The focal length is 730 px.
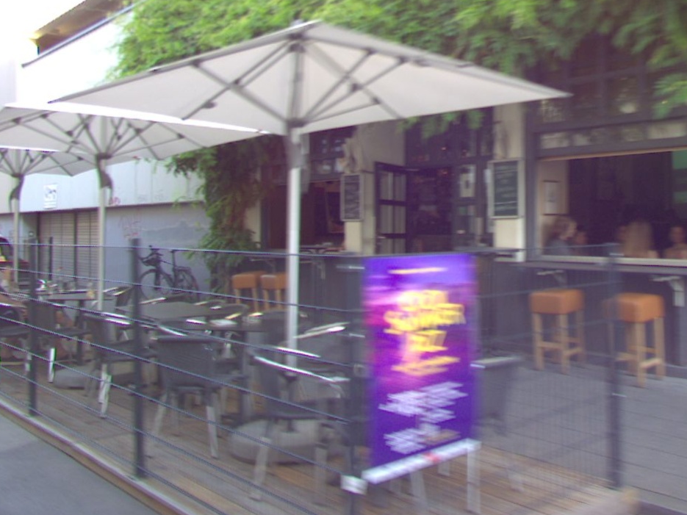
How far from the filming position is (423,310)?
10.8m

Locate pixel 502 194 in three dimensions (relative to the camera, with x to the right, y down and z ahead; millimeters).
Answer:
(1713, -658, 7724)

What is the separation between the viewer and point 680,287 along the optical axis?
6.16 m

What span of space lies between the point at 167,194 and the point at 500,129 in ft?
26.5

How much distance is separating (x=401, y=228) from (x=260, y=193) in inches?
110

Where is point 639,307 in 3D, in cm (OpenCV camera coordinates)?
(246, 42, 585)

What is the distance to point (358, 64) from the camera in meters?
5.03

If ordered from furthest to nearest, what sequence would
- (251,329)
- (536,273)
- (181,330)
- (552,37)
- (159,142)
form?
(181,330) > (251,329) > (159,142) > (536,273) > (552,37)

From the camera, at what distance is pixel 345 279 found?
10019mm

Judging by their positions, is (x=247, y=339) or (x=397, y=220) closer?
(x=397, y=220)

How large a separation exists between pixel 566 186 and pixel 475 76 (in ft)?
12.4

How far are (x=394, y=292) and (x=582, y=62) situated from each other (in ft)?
13.2

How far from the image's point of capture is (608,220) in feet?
39.7

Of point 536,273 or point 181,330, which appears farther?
point 181,330

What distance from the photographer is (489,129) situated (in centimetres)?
916

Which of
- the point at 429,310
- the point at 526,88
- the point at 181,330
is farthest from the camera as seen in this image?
the point at 181,330

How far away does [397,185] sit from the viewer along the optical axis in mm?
10082

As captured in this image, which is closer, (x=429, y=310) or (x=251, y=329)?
(x=429, y=310)

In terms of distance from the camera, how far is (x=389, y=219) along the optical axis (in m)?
9.68

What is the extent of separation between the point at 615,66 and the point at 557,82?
9.97 feet

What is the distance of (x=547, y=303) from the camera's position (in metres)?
6.64

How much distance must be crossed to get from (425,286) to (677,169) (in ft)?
25.7

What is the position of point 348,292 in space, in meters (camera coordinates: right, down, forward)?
(0.09, 0.45, 9.96)
